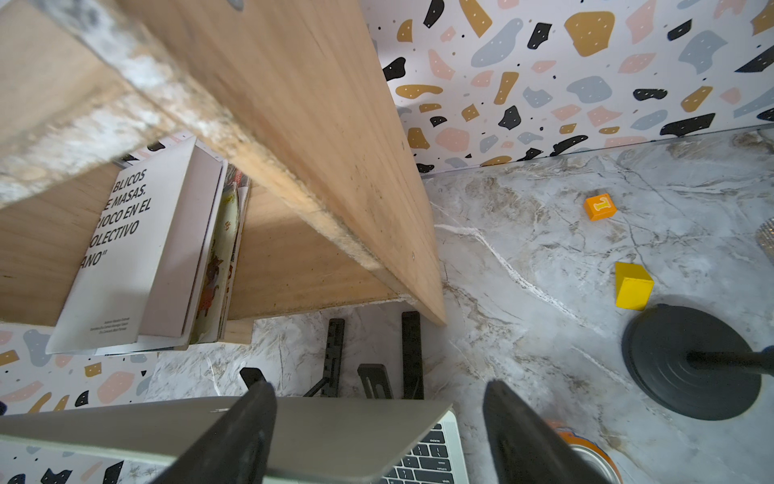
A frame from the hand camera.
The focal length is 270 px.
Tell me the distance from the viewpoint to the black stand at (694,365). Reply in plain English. I'd say 295 mm.
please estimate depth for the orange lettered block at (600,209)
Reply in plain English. Estimated at 391 mm.
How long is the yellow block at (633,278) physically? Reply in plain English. Roughly 56 mm.
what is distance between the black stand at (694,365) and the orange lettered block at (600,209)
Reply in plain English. Roughly 196 mm.
